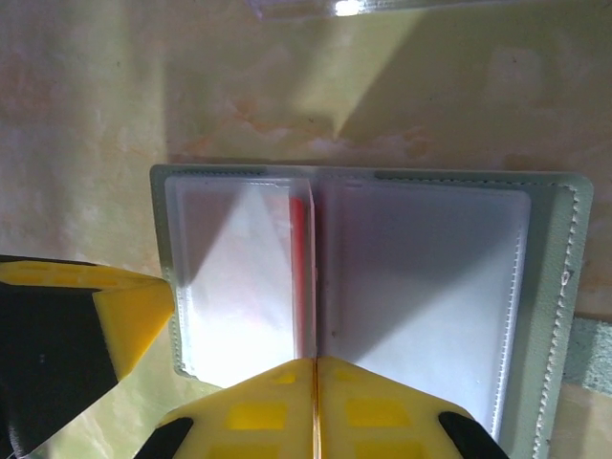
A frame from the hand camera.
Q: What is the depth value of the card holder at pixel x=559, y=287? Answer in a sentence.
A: Measured from the camera, the card holder at pixel x=559, y=287 is 10.2 cm away.
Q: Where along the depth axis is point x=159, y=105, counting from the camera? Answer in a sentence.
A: The distance from the camera to point x=159, y=105 is 16.2 cm.
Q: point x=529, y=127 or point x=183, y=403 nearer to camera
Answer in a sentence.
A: Between point x=183, y=403 and point x=529, y=127, the nearer to the camera turns out to be point x=529, y=127.
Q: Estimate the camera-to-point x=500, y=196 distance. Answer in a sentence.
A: The camera is separated from point x=500, y=196 by 10.6 cm.
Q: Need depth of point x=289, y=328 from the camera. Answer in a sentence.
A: The distance from the camera to point x=289, y=328 is 14.9 cm.
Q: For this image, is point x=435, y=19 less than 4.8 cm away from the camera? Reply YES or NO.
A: NO
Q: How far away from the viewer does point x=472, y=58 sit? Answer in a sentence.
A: The distance from the camera to point x=472, y=58 is 10.4 cm.
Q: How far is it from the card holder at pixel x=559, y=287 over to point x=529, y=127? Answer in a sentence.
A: distance from the card holder at pixel x=559, y=287 to point x=529, y=127 is roughly 4.5 cm
